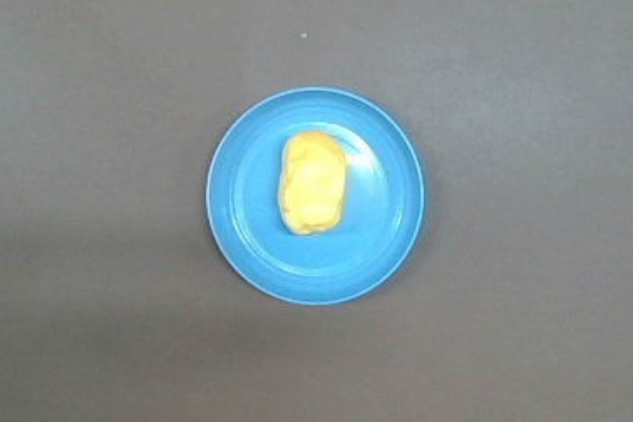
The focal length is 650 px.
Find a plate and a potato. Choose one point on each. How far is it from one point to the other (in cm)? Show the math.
Plate: at (375, 250), depth ≈ 60.0 cm
Potato: at (310, 185), depth ≈ 55.0 cm
Offset in the image plane ≈ 8.1 cm
Depth offset = 60.0 − 55.0 = 5.0 cm
Distance = √(offset in the image plane² + depth offset²) = √(8.1² + 5.0²) = 9.5 cm
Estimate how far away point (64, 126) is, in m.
0.602
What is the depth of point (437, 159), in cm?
59.9
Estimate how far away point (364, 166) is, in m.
0.595
